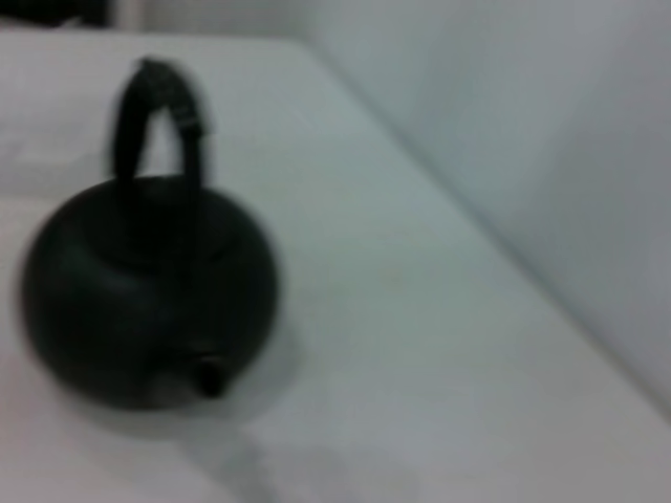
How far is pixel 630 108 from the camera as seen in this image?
0.384 meters

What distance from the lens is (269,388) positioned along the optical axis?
0.354m

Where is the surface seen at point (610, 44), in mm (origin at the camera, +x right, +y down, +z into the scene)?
(163, -127, 390)

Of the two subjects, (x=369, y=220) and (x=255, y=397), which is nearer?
(x=255, y=397)

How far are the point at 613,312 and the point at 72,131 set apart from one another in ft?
1.412

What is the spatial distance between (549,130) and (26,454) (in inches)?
14.46

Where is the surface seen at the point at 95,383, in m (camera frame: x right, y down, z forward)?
(-0.110, 0.058, 0.287)

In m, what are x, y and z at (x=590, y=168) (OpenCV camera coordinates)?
(0.160, -0.055, 0.414)

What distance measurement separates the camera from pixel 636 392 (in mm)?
404

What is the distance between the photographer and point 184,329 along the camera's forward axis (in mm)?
280

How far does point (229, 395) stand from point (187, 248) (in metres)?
0.105

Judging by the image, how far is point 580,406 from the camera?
386mm

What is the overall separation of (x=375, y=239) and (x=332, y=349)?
122 millimetres

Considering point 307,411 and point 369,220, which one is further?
point 369,220

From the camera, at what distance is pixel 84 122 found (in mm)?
535

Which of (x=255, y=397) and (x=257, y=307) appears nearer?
(x=257, y=307)

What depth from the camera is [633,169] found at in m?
0.387

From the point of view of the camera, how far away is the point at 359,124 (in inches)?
24.49

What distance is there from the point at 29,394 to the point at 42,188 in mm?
185

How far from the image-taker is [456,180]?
530mm

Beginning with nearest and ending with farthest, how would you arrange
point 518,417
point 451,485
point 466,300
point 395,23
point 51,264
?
point 51,264, point 451,485, point 518,417, point 466,300, point 395,23

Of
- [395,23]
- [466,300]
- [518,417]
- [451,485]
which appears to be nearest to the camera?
[451,485]

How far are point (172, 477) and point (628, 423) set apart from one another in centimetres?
26.3
